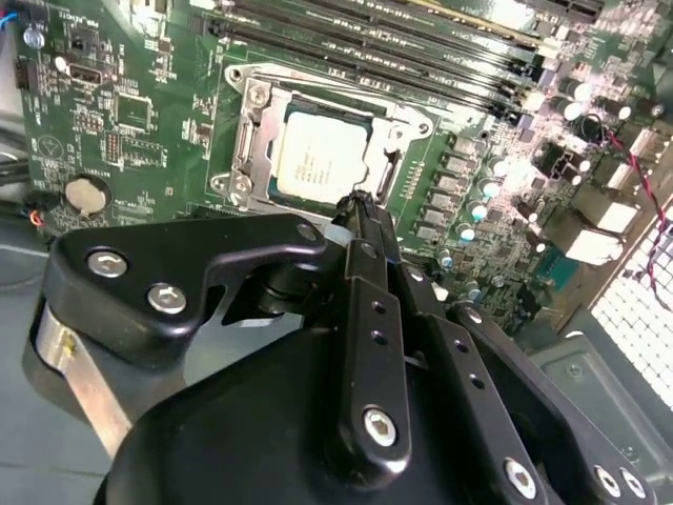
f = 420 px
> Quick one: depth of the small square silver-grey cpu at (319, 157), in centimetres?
20.8 centimetres.
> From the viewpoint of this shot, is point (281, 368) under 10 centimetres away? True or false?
True.
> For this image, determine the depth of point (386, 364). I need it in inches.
3.1 inches.
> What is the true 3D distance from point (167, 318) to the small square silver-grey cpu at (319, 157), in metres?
0.151 metres.
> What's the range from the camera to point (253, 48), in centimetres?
18.8 centimetres.
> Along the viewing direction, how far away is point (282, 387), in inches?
2.9 inches.
